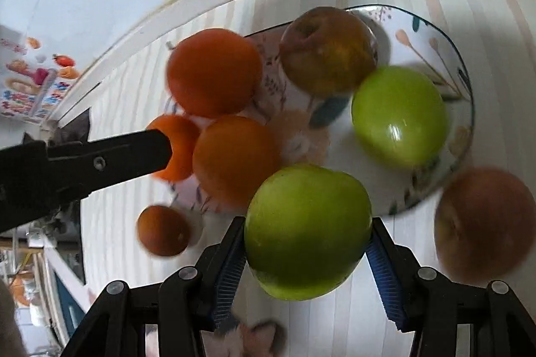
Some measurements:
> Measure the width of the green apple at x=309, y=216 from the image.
48 mm
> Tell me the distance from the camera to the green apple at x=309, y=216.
86 mm
